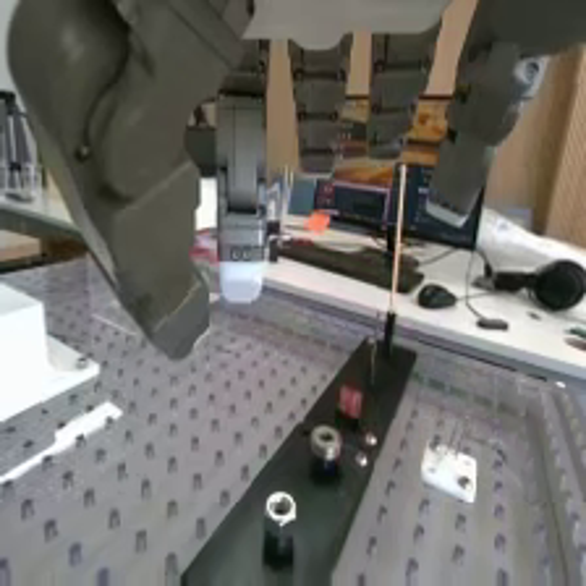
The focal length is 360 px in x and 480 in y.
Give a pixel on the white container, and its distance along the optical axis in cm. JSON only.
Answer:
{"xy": [24, 359], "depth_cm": 31.5}

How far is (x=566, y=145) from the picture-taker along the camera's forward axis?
211.1 centimetres

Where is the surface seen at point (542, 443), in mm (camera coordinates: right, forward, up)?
(230, 332, -107)

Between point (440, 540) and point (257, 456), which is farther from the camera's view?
point (257, 456)

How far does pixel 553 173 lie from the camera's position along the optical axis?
7.274 ft

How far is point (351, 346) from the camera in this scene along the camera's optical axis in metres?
0.471

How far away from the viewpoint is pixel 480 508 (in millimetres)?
259

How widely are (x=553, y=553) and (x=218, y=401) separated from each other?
27.1 cm

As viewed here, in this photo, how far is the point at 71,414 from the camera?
11.99 inches

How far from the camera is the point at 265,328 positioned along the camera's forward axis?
1.614 ft

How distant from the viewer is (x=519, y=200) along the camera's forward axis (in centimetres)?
238.5

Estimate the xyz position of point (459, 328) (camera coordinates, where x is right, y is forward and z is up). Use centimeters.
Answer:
(33.9, 74.6, -5.8)

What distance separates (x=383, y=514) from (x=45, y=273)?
602mm

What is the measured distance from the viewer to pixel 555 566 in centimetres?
22.7

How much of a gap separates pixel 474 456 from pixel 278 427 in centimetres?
17.1

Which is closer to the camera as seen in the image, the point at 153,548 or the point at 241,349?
the point at 153,548

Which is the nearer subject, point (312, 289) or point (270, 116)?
point (312, 289)

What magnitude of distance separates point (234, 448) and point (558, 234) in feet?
8.330
